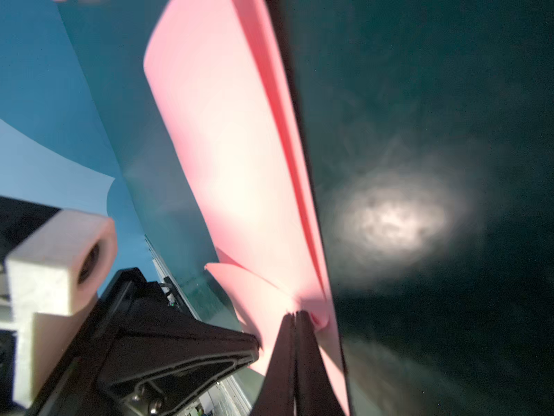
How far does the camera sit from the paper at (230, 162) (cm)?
9.3 cm.
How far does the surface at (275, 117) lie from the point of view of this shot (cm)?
6.5 cm.
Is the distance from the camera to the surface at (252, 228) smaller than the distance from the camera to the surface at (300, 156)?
No.
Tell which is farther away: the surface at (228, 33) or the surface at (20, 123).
The surface at (20, 123).
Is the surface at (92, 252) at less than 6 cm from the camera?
No.
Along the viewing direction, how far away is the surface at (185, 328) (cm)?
14.2 cm.
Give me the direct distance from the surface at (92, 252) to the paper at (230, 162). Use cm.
7.7 cm.
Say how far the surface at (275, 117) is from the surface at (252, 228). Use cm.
4.9 cm.
